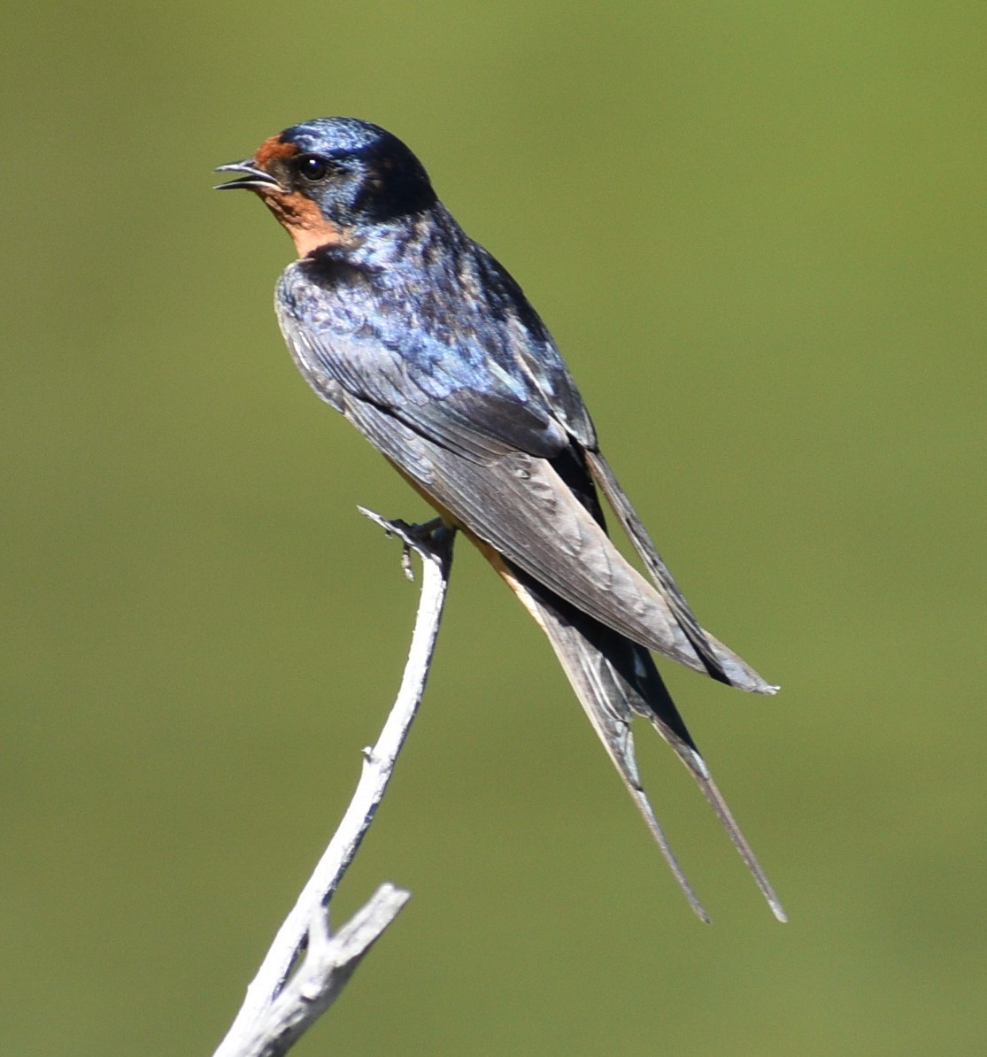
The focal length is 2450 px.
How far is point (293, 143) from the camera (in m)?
0.445
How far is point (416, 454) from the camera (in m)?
0.429
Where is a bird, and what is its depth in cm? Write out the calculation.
Pixel: (481, 428)
Opposite edges: (285, 130), (780, 916)
Apparent size = sqrt((780 - 285)**2 + (916 - 130)**2) = 929 px
Physical size ~ 16.3 cm
Depth = focal length * physical size / apparent size = 2450 * 16.3 / 929 = 43.0 cm
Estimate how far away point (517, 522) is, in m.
0.411
